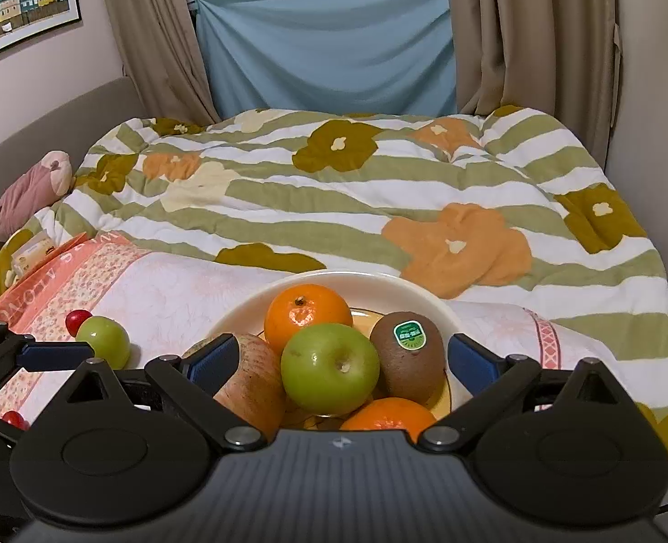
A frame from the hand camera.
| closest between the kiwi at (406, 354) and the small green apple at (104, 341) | kiwi |
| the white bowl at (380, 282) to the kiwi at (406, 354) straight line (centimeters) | 7.5 |
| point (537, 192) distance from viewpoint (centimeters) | 61.1 |
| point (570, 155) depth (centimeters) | 69.3 |
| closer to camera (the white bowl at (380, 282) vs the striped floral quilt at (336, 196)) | white bowl |
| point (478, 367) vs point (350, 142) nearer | point (478, 367) |
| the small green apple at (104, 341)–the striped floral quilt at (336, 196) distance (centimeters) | 59.8 |
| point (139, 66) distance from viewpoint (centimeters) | 126.4 |
